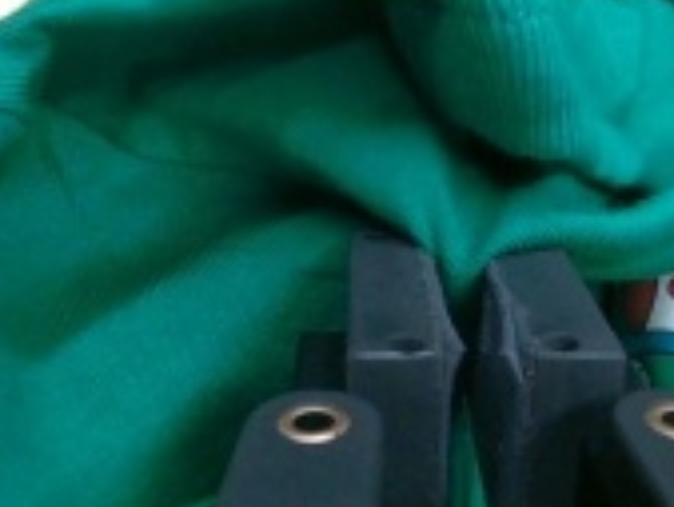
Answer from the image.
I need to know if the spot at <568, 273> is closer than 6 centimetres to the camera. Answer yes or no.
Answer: No.
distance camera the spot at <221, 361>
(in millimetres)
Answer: 117
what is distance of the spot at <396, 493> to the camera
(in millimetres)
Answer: 81
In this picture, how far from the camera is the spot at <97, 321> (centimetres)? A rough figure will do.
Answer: 12
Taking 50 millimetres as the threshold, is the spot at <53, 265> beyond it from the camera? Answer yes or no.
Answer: Yes.
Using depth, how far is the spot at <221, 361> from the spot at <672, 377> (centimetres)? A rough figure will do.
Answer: 8
